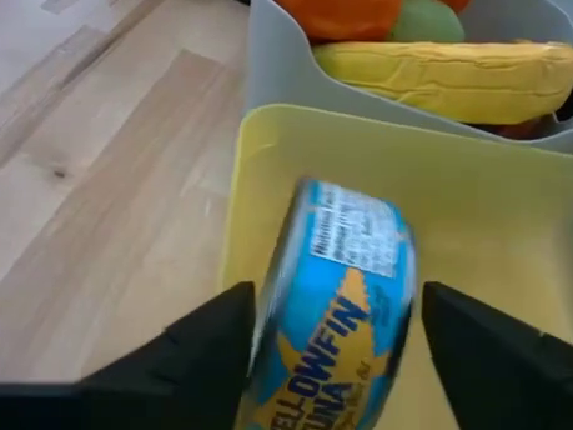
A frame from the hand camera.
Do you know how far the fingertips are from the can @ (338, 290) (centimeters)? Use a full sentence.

Distance from the claw tips to the can @ (338, 290) is estimated at 2.3 cm.

